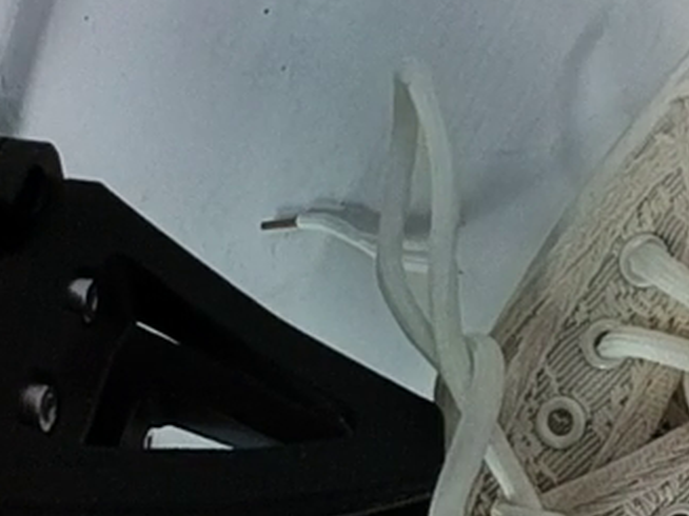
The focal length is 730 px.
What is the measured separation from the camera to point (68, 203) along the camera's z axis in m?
0.12

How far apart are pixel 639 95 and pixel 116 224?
0.12 meters

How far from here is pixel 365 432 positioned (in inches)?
4.65

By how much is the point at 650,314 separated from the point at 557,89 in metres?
0.09

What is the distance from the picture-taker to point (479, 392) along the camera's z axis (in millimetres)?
123

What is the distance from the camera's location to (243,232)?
0.897 feet

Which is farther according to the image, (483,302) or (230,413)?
(483,302)

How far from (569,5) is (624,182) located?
8.1 centimetres

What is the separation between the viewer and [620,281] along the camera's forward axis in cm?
11.7

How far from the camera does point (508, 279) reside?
0.19 meters

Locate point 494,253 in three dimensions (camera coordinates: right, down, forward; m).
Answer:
(0.041, -0.001, 0.194)

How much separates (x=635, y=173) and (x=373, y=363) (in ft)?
0.42

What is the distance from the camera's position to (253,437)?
14.2 centimetres

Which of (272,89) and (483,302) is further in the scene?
(272,89)

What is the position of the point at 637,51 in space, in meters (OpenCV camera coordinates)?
(0.071, -0.051, 0.163)

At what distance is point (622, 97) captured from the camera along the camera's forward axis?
0.546 feet

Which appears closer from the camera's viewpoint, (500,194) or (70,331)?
(70,331)
